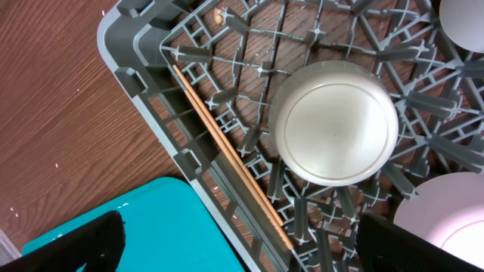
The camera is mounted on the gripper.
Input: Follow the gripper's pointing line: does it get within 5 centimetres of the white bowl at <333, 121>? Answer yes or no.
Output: No
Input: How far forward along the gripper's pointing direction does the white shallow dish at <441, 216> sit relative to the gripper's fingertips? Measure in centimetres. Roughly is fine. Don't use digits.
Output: Nine centimetres
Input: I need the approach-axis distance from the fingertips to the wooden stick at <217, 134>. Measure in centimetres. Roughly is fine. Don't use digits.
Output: Twenty centimetres
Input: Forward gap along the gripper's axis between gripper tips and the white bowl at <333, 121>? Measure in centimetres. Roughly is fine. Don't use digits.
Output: Eleven centimetres
